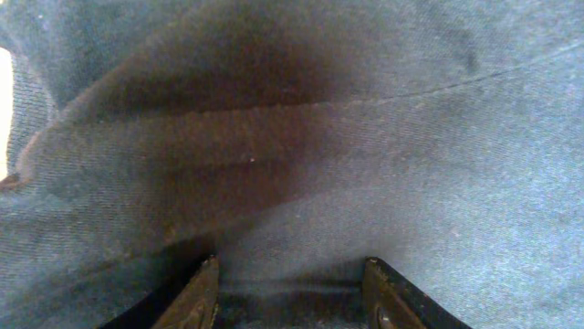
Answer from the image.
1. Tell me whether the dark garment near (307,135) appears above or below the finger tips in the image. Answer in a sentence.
The dark garment near (307,135) appears above the finger tips in the image.
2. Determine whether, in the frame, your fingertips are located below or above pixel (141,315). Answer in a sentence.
The fingertips appear above pixel (141,315) in the frame.
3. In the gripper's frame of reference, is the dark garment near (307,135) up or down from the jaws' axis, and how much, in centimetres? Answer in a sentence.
The up/down offset of the dark garment near (307,135) from the tool axis, in the gripper's own frame, is 4.1cm up.
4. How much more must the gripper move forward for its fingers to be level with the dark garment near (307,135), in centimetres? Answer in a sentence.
Only counting the approach direction, the dark garment near (307,135) is forward of the fingertip plane by 1.3cm.
